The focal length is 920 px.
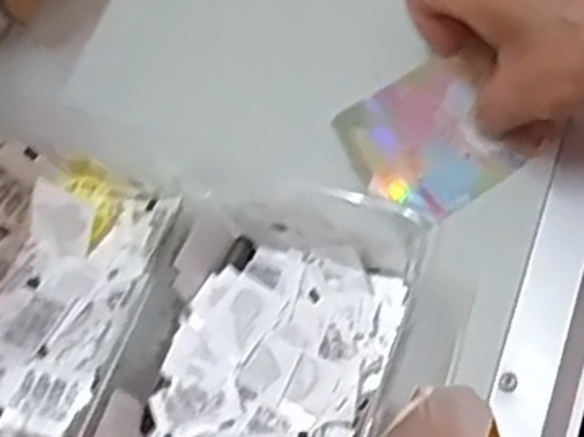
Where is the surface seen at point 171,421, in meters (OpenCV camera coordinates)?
(-0.045, 0.079, 0.364)

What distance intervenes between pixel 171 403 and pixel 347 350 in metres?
0.07

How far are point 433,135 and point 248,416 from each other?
0.15 metres

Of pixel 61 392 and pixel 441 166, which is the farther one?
pixel 441 166

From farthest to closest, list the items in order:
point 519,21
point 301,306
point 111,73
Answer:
point 111,73
point 301,306
point 519,21

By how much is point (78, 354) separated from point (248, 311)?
6.5cm

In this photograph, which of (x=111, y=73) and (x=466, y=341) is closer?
(x=466, y=341)

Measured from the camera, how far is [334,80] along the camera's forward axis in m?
0.58

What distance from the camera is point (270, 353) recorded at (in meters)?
0.37

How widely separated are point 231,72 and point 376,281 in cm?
20.3

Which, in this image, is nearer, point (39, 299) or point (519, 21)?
point (519, 21)

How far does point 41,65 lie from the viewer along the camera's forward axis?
0.47 m

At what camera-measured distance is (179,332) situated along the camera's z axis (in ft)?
1.24

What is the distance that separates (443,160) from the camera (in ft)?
1.33

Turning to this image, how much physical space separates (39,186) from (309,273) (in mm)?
114

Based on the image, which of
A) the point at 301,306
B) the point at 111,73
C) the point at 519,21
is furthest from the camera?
the point at 111,73

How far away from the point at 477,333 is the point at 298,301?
2.95 inches

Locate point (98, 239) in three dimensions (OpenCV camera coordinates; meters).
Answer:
(-0.077, 0.009, 0.394)

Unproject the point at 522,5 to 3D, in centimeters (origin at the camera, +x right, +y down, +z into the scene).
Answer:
(8.6, -8.0, 34.0)

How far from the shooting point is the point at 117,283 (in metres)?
0.38

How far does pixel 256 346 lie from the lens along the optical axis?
37.3cm

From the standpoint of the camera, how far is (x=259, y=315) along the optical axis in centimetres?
37.8

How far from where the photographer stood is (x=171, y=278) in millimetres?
372
